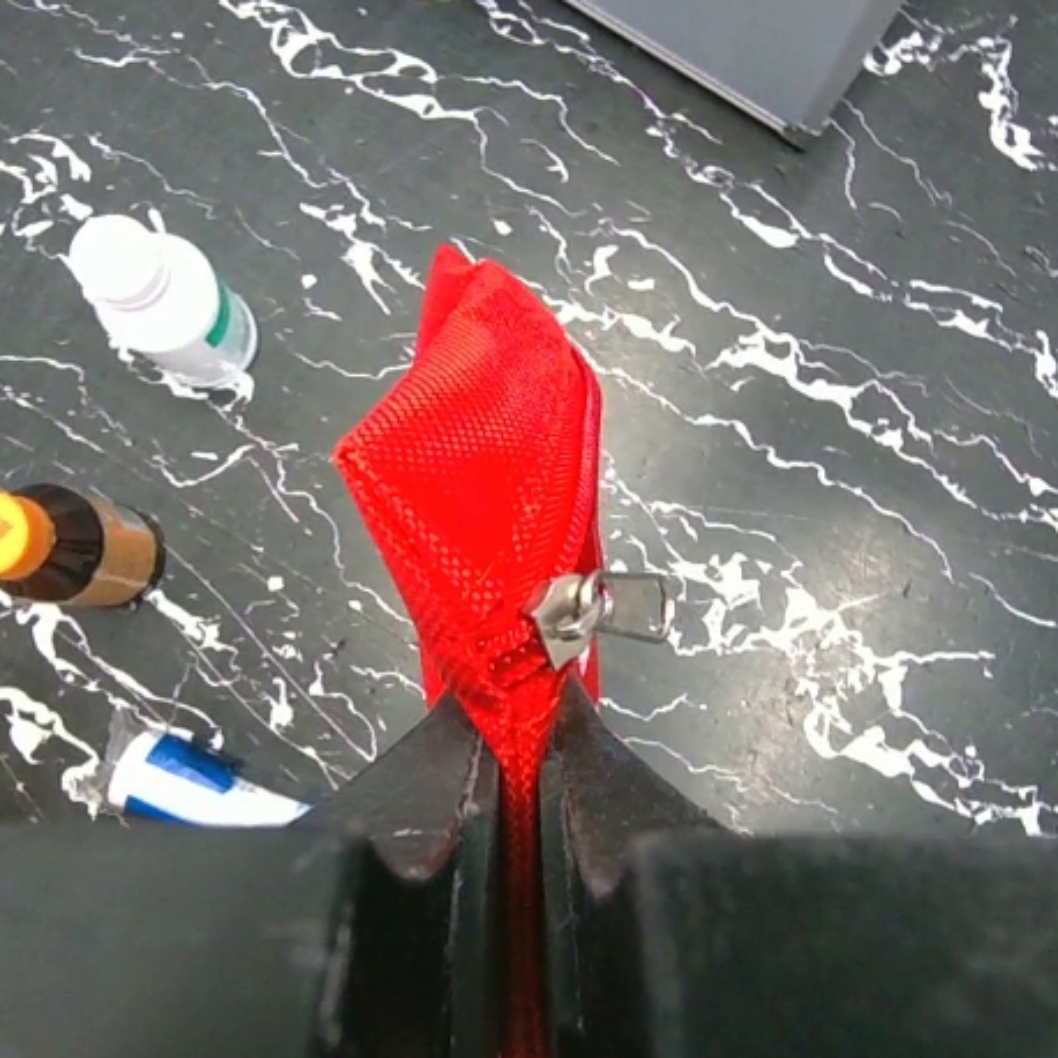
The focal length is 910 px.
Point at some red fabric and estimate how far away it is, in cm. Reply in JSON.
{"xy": [470, 467], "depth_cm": 9.3}
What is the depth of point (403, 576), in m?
0.091
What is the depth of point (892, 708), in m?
0.396
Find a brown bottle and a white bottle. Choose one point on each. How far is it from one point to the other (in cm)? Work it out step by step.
Brown bottle: pixel (54, 544), depth: about 31.2 cm
White bottle: pixel (151, 287), depth: about 31.2 cm
Gap in the image plane: about 9.5 cm
Depth gap = 31.2 - 31.2 = 0.0 cm
Straight-line distance = sqrt(gap in the image plane^2 + depth gap^2) = sqrt(9.5^2 + 0.0^2) = 9.5 cm
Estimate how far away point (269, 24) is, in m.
0.415
